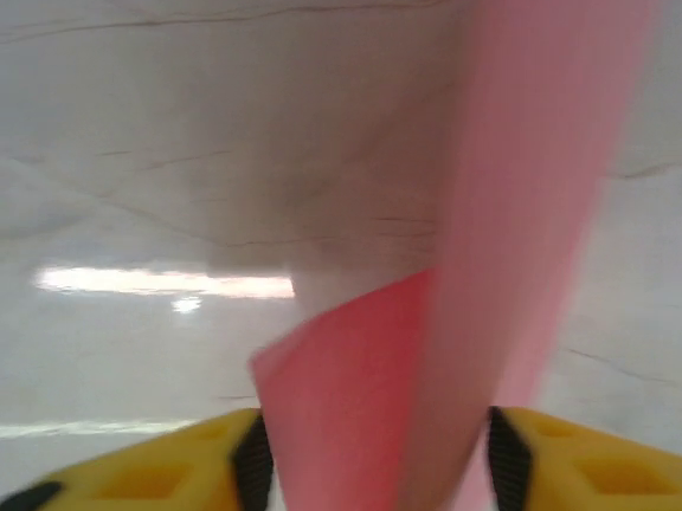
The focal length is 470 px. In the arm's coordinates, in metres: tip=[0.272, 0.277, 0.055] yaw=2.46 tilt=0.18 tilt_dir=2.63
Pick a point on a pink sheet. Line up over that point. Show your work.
Pink sheet: pixel (374, 411)
Going straight down, the gripper lands at: (352, 321)
Offset right in the picture: about 0.004 m
Offset up in the picture: about -0.025 m
Picture right, in the arm's axes = (cos(yaw), sin(yaw)) = (cos(2.46), sin(2.46)) = (-0.777, 0.630)
Picture up, in the arm's axes = (-sin(yaw), cos(yaw)) = (-0.630, -0.777)
Move = offset right * picture right + offset up * picture up = 0.004 * (-0.777, 0.630) + (-0.025) * (-0.630, -0.777) = (0.013, 0.022) m
New position = tip + move = (0.272, 0.277) + (0.013, 0.022) = (0.285, 0.299) m
Length of the move = sqrt(0.013^2 + 0.022^2) = 0.026 m
Lined up before the move (within 0.02 m)? 0.026 >= 0.02, so no
